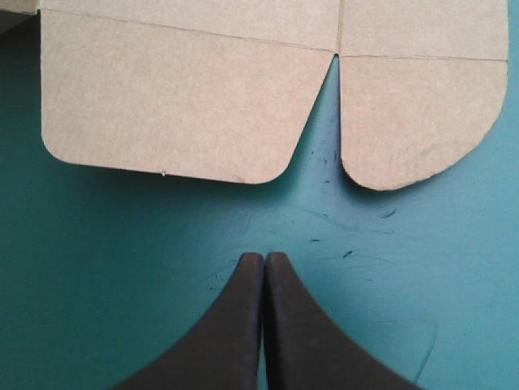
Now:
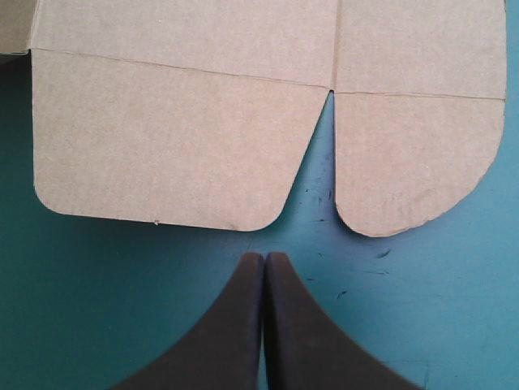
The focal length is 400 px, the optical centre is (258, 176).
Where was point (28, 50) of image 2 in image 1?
[38, 10]
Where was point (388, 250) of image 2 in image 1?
[394, 210]
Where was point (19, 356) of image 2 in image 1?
[20, 318]
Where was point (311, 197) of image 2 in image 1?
[317, 159]
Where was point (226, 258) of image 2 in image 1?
[231, 218]
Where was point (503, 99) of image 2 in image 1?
[506, 60]
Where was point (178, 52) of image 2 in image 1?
[184, 15]
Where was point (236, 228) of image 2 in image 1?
[243, 181]
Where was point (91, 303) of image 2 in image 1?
[95, 264]
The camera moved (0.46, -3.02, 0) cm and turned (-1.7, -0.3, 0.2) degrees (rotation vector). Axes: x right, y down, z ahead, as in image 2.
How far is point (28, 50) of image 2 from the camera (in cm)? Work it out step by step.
In image 1: (38, 10)
Lens distortion: small
With the camera's turn undone = (38, 10) rotated by (1.7, 0.3, -0.2) degrees = (37, -3)
Parallax in y = -3 - 50 = -53 px
Pixels from centre = -3 - 176 = -179 px
Depth = (focal length · move down - pixels from centre · move ahead) / parallax = (400 · (-3.02) - (-179) · 0) / (-53) = (-1208 - 0) / (-53) = -1208 / (-53) = 22.8 cm
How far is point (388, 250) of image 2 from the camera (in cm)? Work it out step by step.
In image 1: (394, 210)
Lens distortion: small
With the camera's turn undone = (394, 210) rotated by (1.7, 0.3, -0.2) degrees = (396, 198)
Parallax in y = 198 - 250 = -52 px
Pixels from centre = 198 - 176 = 22 px
Depth = (focal length · move down - pixels from centre · move ahead) / parallax = (400 · (-3.02) - 22 · 0) / (-52) = (-1208 - 0) / (-52) = -1208 / (-52) = 23.2 cm
